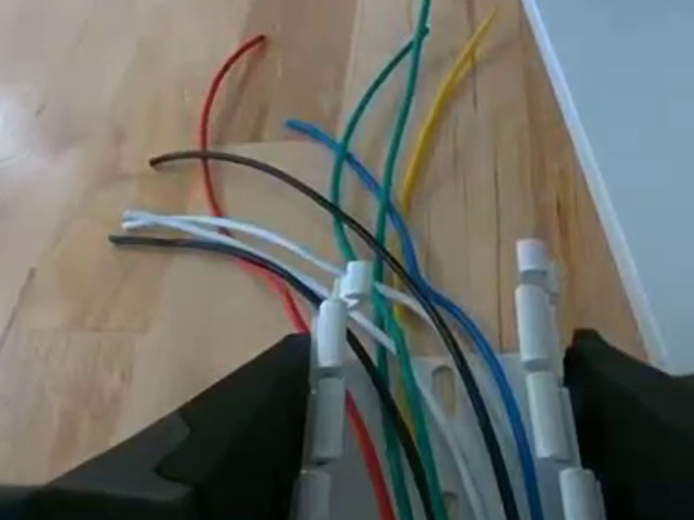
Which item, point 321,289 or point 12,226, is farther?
point 12,226

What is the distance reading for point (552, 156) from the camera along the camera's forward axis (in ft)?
0.546

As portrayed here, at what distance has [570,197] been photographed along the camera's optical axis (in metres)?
0.158

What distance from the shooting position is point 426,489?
12.0 cm

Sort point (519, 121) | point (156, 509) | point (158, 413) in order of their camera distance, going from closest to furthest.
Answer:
point (156, 509)
point (158, 413)
point (519, 121)

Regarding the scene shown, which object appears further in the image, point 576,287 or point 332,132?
point 332,132

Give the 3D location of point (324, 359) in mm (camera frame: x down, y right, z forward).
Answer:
(16, -4, 99)

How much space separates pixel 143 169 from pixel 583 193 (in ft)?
0.448

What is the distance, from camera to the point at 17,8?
27.3 cm

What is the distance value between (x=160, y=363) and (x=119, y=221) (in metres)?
0.054

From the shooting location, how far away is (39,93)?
0.234 m

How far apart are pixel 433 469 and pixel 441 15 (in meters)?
0.158

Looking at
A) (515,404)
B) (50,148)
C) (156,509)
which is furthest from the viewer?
(50,148)

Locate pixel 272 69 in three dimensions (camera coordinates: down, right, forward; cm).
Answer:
(-6.7, -2.6, 21.3)

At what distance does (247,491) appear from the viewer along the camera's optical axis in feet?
0.238

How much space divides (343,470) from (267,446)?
53 millimetres

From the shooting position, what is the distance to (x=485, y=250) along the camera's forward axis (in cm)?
15.4

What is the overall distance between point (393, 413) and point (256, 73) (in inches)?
5.38

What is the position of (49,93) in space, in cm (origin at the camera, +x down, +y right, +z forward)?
(-6.4, -11.3, 23.3)

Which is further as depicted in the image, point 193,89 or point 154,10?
point 154,10

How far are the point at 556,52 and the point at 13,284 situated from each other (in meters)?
0.179

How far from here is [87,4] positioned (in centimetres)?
26.4

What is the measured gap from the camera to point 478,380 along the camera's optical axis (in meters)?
0.133
